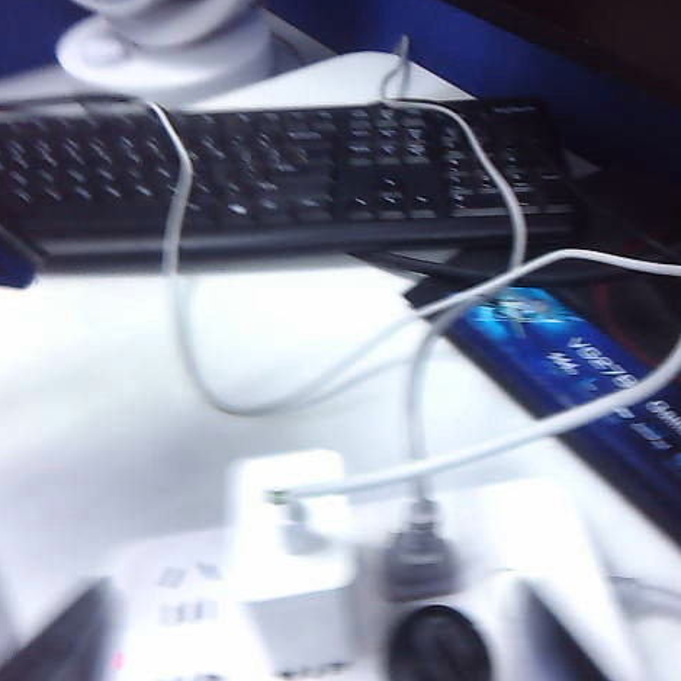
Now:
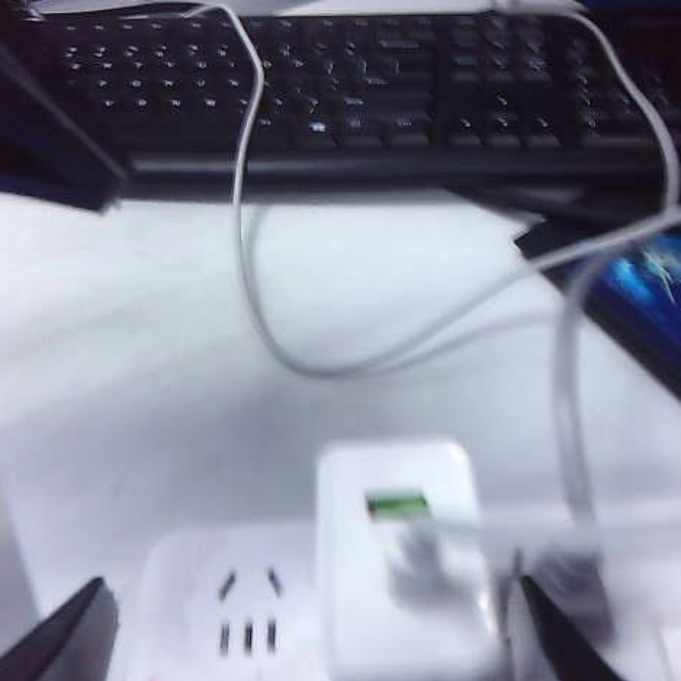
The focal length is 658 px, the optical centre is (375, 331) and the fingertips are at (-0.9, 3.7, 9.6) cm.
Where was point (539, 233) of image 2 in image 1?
[422, 288]
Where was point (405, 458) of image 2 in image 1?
[295, 461]
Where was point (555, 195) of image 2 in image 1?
[433, 257]
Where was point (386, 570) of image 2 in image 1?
[281, 534]
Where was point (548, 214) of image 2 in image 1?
[429, 272]
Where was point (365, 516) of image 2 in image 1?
[266, 502]
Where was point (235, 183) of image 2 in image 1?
[170, 258]
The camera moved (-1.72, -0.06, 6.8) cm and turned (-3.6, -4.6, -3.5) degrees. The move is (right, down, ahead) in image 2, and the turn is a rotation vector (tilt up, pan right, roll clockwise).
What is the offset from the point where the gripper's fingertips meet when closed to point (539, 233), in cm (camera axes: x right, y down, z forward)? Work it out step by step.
In image 1: (422, 288)
Lens distortion: small
With the camera's turn undone = (422, 288) rotated by (3.6, 4.6, 3.5) degrees = (480, 250)
Parallax in x = 480 − 539 = -59 px
Pixels from centre = 480 − 375 = 105 px
Depth = (focal length × move right − pixels from centre × move ahead) / parallax = (658 × (-1.72) − 105 × 6.8) / (-59) = (-1131.76 − 714) / (-59) = -1845.76 / (-59) = 31.3 cm
Right of the camera = (x − centre x) × depth / focal length = (539 − 375) × 31.3 / 658 = 7.8 cm
Down from the camera = (y − centre y) × depth / focal length = (233 − 331) × 31.3 / 658 = -4.7 cm
From the fingertips = (right, down, depth) − fingertips = (7.8, -4.7, 31.3) − (-0.9, 3.7, 9.6) = (8.7, -8.4, 21.7) cm
Between the fingers? no
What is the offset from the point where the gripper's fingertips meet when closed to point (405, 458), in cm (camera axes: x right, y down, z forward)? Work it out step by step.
In image 1: (295, 461)
Lens distortion: small
With the camera's turn undone = (295, 461) rotated by (3.6, 4.6, 3.5) degrees = (342, 414)
Parallax in x = 342 − 405 = -63 px
Pixels from centre = 342 − 375 = -33 px
Depth = (focal length × move right − pixels from centre × move ahead) / parallax = (658 × (-1.72) − (-33) × 6.8) / (-63) = (-1131.76 − (-224.4)) / (-63) = -907.36 / (-63) = 14.4 cm
Right of the camera = (x − centre x) × depth / focal length = (405 − 375) × 14.4 / 658 = 0.7 cm
Down from the camera = (y − centre y) × depth / focal length = (458 − 331) × 14.4 / 658 = 2.8 cm
From the fingertips = (right, down, depth) − fingertips = (0.7, 2.8, 14.4) − (-0.9, 3.7, 9.6) = (1.6, -0.9, 4.8) cm
Between the fingers? no
